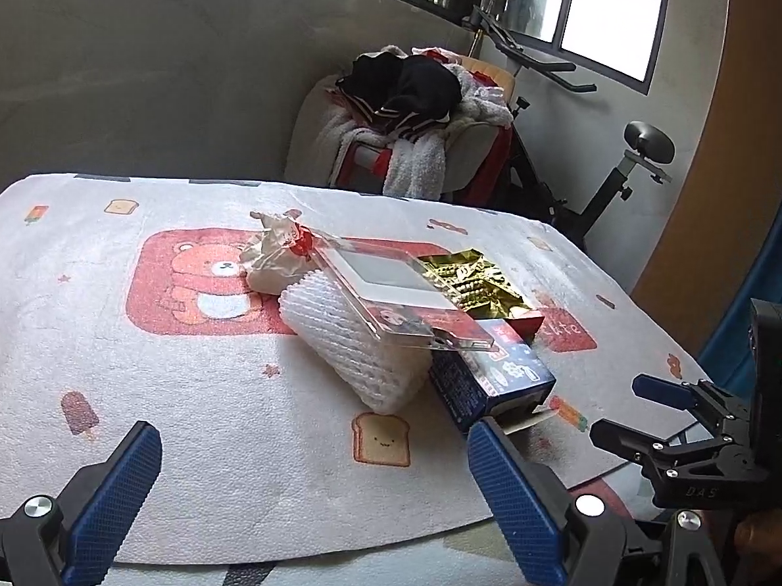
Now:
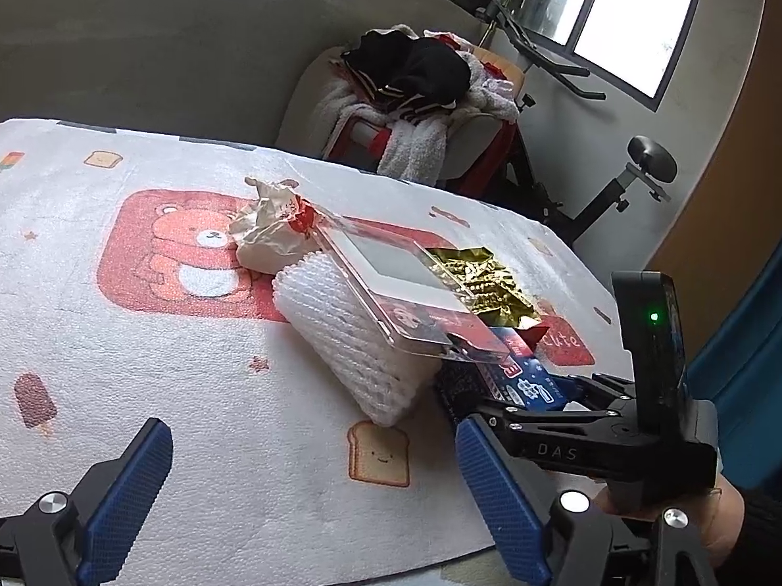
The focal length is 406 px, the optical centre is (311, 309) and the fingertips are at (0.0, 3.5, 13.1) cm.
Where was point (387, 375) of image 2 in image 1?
[381, 369]
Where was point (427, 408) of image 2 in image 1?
[426, 397]
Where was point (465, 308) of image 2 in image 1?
[454, 306]
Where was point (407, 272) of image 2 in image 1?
[396, 279]
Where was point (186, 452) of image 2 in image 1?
[210, 446]
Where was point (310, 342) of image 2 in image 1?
[315, 348]
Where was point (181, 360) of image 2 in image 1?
[204, 372]
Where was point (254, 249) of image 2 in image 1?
[262, 274]
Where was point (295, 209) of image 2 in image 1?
[295, 235]
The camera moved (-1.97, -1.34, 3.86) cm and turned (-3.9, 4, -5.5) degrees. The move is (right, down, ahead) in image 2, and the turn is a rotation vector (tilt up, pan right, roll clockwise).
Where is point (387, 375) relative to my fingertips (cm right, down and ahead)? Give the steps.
In image 1: (381, 369)
Lens distortion: small
With the camera's turn undone = (381, 369) rotated by (3.9, -4, 5.5) degrees = (347, 346)
Shift in x = 347 - 387 = -40 px
Pixels from centre = 347 - 311 = 36 px
Depth = (focal length × move right - pixels from centre × move ahead) / shift = (406 × (-1.97) - 36 × 3.86) / (-40) = (-799.82 - 138.96) / (-40) = -938.78 / (-40) = 23.5 cm
Right of the camera ≈ 4.5 cm
Down from the camera ≈ 4.0 cm
From the fingertips = (right, down, depth) - fingertips = (4.5, 4.0, 23.5) - (0.0, 3.5, 13.1) = (4.5, 0.5, 10.4) cm
Between the fingers? no
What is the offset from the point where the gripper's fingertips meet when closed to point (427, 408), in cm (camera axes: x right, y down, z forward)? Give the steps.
In image 1: (426, 397)
Lens distortion: small
With the camera's turn undone = (426, 397) rotated by (3.9, -4, 5.5) degrees = (387, 376)
Shift in x = 387 - 427 = -40 px
Pixels from centre = 387 - 311 = 76 px
Depth = (focal length × move right - pixels from centre × move ahead) / shift = (406 × (-1.97) - 76 × 3.86) / (-40) = (-799.82 - 293.36) / (-40) = -1093.18 / (-40) = 27.3 cm
Right of the camera ≈ 8.2 cm
Down from the camera ≈ 7.0 cm
From the fingertips = (right, down, depth) - fingertips = (8.2, 7.0, 27.3) - (0.0, 3.5, 13.1) = (8.2, 3.5, 14.2) cm
Between the fingers? no
